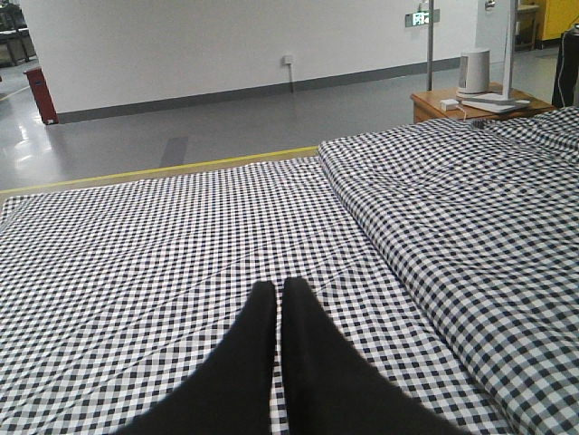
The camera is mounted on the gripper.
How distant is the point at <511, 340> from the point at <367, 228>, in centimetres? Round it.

That's roughly 44 cm.

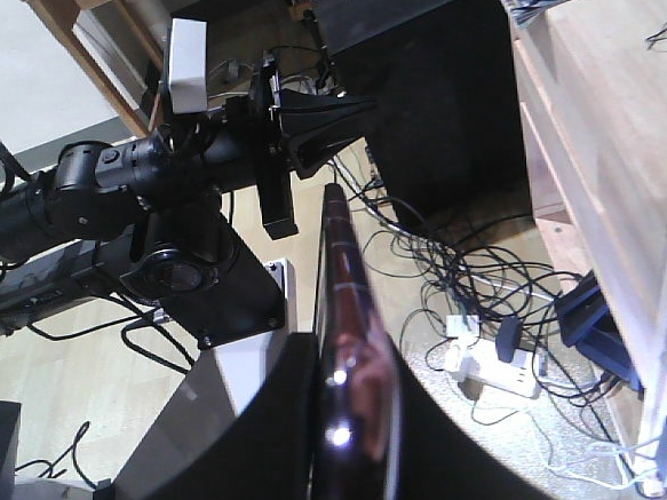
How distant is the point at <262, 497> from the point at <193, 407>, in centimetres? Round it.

That's roughly 57 cm.

